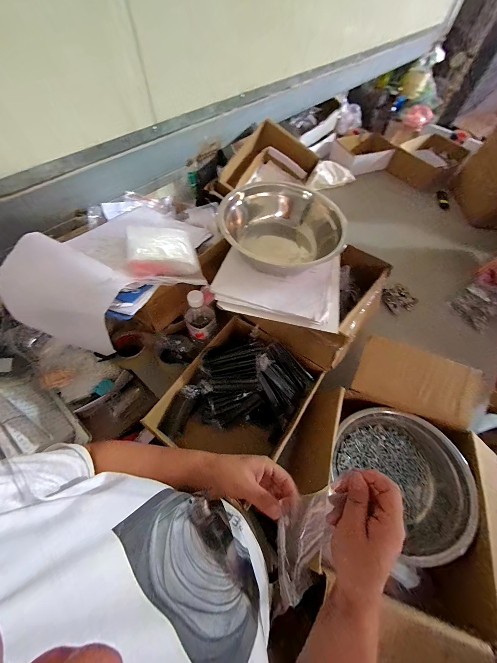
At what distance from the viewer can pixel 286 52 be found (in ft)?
2.44

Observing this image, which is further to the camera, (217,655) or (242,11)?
(242,11)

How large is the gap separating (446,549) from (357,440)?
20.4 centimetres

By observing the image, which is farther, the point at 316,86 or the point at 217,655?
the point at 316,86

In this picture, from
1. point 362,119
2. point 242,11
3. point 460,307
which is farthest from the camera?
point 362,119

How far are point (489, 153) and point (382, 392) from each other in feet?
3.94

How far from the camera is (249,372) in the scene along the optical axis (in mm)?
547

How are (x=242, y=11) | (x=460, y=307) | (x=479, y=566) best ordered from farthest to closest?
(x=460, y=307) → (x=242, y=11) → (x=479, y=566)

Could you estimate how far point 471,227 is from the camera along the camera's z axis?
104.0cm

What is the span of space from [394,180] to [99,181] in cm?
124.3

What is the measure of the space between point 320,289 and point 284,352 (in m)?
0.16

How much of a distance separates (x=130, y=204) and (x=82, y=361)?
0.41 meters

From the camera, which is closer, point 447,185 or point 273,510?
point 273,510

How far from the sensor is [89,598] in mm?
183

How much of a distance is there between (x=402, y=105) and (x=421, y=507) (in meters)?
1.92

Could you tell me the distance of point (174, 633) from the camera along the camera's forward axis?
195mm

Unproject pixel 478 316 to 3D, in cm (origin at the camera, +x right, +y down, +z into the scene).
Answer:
(74.6, -4.9, 79.3)

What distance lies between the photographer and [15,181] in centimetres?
44.0

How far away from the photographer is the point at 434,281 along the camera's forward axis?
0.89 meters

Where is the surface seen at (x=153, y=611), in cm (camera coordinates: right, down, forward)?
(-7.7, 22.8, 19.9)

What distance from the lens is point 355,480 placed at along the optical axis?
11.17 inches

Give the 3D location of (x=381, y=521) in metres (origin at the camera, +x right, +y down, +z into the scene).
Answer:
(0.140, 0.200, 0.257)

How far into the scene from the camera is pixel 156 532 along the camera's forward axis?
251mm
